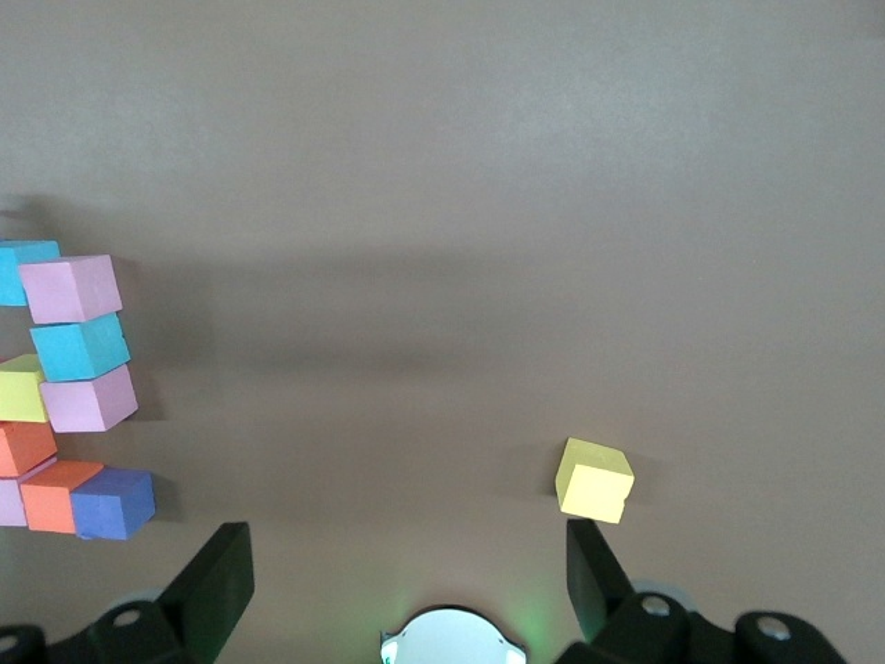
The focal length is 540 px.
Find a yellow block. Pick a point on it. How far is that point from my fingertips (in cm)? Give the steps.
Where the fingertips would meet: at (410, 529), depth ≈ 16.4 cm
Yellow block: at (22, 372), depth ≈ 57.8 cm
Forward = object depth - fingertip depth = 57.8 - 16.4 = 41.4 cm
Right of the fingertips ≈ -45.1 cm
Down from the fingertips ≈ -1.8 cm
Distance = √(forward² + right² + down²) = √(41.4² + (-45.1)² + (-1.8)²) = 61.2 cm
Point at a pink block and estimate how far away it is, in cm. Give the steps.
Position in the image: (80, 407)
Opposite edges: (85, 380), (96, 430)
Size in pixels = √((96 - 85)² + (430 - 380)²) = 51 px
Real size ≈ 5.8 cm
Depth = focal length × real size / size in pixels = 540 × 5.8 / 51 = 61.4 cm
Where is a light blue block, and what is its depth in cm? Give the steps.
Position in the image: (78, 352)
Opposite edges: (76, 324), (86, 380)
Size in pixels = √((86 - 76)² + (380 - 324)²) = 57 px
Real size ≈ 6.2 cm
Depth = focal length × real size / size in pixels = 540 × 6.2 / 57 = 58.7 cm
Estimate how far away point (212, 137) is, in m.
0.543
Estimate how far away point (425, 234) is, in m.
0.551
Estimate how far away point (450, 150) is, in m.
0.525
